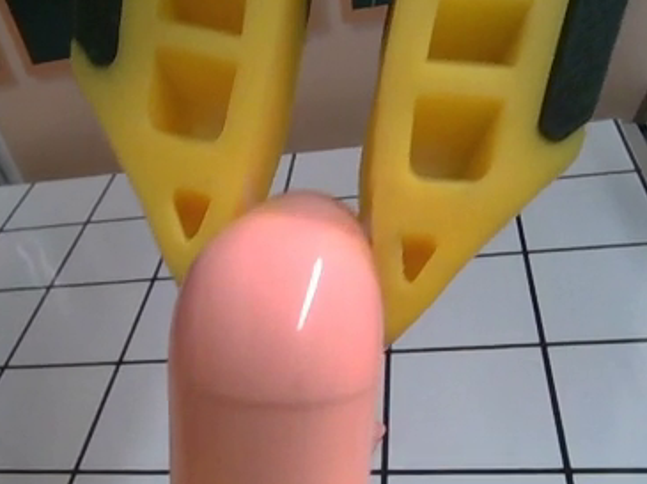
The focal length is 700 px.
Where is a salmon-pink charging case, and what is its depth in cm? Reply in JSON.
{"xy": [277, 320], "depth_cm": 6.2}
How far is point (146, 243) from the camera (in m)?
0.645
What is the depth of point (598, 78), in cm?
8.4
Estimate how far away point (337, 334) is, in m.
0.063
